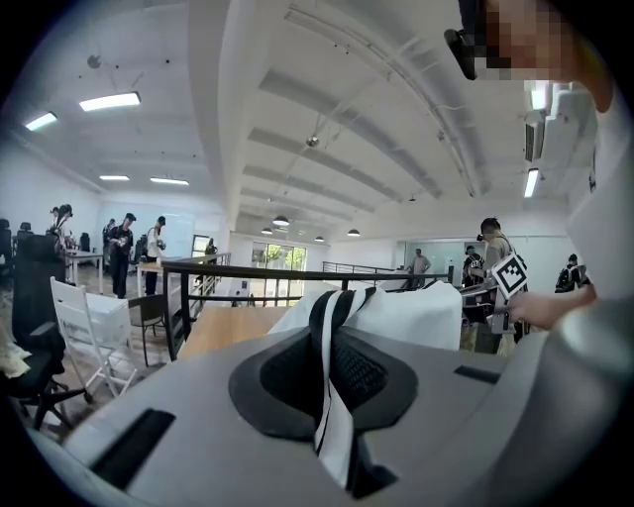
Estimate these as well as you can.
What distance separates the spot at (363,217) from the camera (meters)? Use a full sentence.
The camera is separated from the spot at (363,217) by 6.70 m.
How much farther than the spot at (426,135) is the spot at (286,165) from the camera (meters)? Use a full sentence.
Along the optical axis, the spot at (286,165) is offset behind the spot at (426,135) by 1.98 m.
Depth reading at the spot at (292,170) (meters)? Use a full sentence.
The distance from the camera to the spot at (292,170) comes out to 4.31 m.
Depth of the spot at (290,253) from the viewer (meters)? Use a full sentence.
Looking through the camera, the spot at (290,253) is about 6.55 m away.
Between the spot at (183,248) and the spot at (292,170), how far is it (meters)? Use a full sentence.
A string stretched from the spot at (292,170) to the spot at (183,248) would measure 4.25 m.
